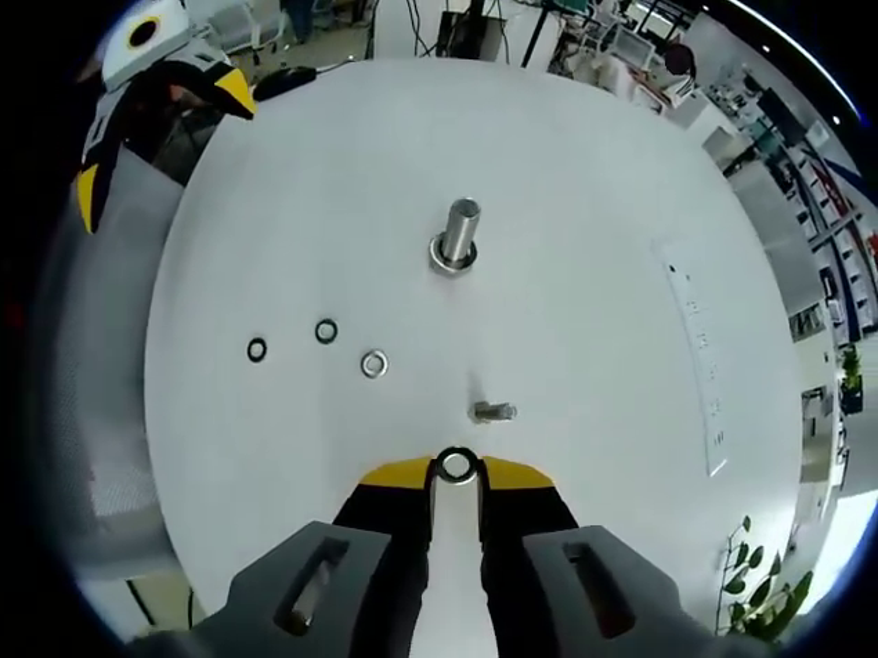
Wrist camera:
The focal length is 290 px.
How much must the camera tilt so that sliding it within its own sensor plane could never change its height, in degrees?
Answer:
18 deg
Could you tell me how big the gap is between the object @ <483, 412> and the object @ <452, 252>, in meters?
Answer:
0.09 m
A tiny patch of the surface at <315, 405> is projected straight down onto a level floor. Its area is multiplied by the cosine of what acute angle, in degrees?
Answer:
0 deg
